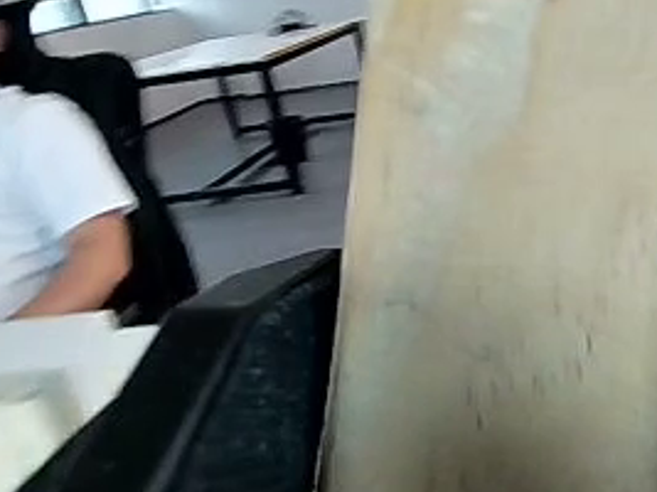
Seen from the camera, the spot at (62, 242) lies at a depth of 124.9 centimetres.
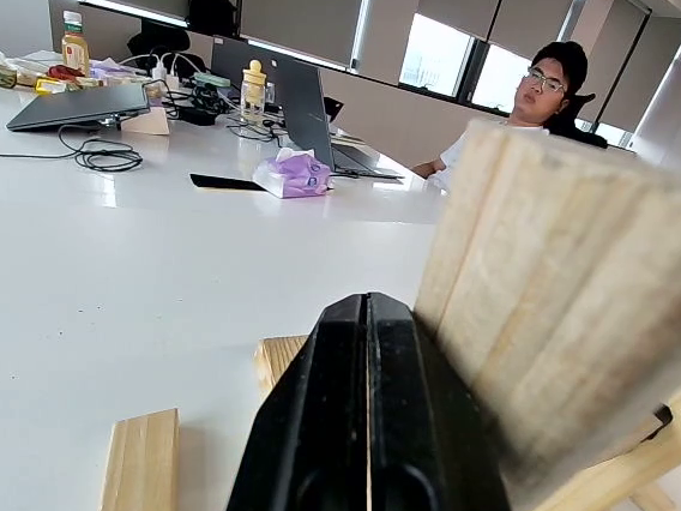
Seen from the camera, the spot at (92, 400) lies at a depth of 25.5 centimetres.
